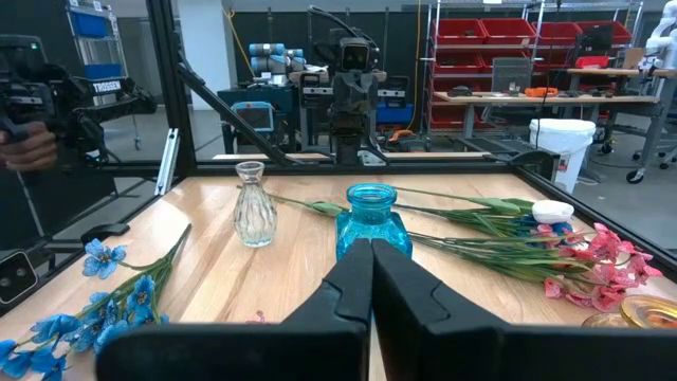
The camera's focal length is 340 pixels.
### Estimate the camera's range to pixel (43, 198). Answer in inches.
88.7in.

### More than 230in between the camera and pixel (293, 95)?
No.

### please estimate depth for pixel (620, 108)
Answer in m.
3.129m.

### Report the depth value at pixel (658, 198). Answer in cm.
277.2cm.

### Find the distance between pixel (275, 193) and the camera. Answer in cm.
66.4cm.

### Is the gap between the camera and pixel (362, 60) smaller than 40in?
Yes.

